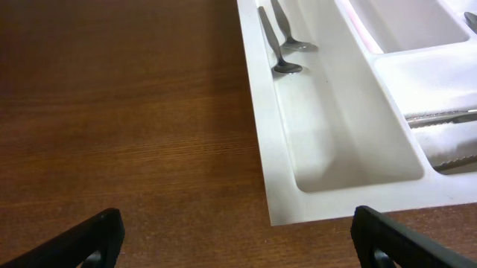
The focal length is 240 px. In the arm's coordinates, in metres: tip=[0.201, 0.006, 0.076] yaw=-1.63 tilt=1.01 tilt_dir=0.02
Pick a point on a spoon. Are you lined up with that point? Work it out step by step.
Spoon: pixel (284, 67)
Spot straight below the gripper: (252, 247)
Gap right in the image ≈ 0.036 m
Gap up in the image ≈ 0.168 m
Image right, in the arm's axes = (cos(yaw), sin(yaw)) = (cos(-1.63), sin(-1.63)) = (-0.059, -0.998)
Image up, in the arm's axes = (-sin(yaw), cos(yaw)) = (0.998, -0.059)
Move = gap right * image right + gap up * image up = 0.036 * (-0.059, -0.998) + 0.168 * (0.998, -0.059) = (0.166, -0.046) m
New position = tip + move = (0.201, 0.006) + (0.166, -0.046) = (0.367, -0.040) m
Distance to move = sqrt(0.166^2 + (-0.046)^2) = 0.172 m
Lined up (within 0.02 m)? 0.172 >= 0.02, so no
